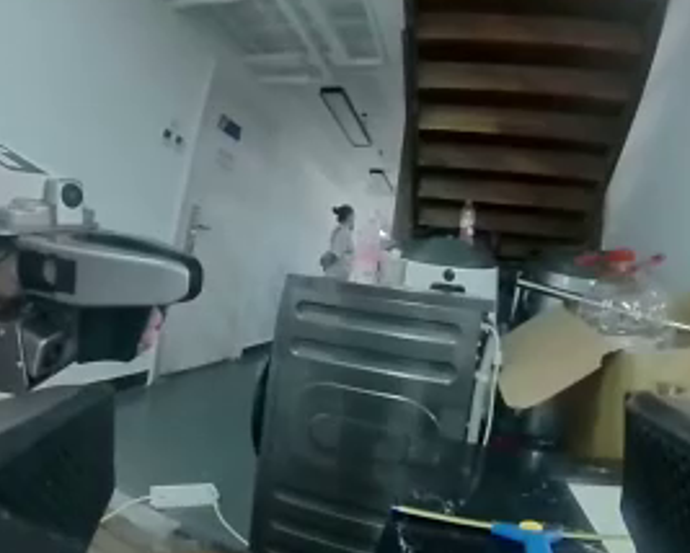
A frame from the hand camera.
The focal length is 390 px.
Seen from the camera, the spot at pixel (368, 6) lies at a depth of 187 cm.
The scene depth at the grey metal cabinet at (363, 427) is 95 cm.
The spot at pixel (202, 164) has a depth from the camera of 239 cm.
The distance from the camera to the spot at pixel (688, 213) is 139 cm.
